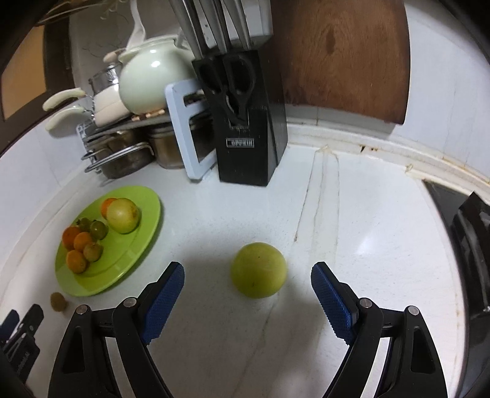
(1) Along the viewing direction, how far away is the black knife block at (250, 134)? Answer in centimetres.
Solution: 24.3
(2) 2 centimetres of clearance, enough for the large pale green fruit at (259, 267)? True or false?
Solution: False.
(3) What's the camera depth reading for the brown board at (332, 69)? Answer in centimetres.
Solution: 24.6
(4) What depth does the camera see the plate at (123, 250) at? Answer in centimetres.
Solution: 20.7
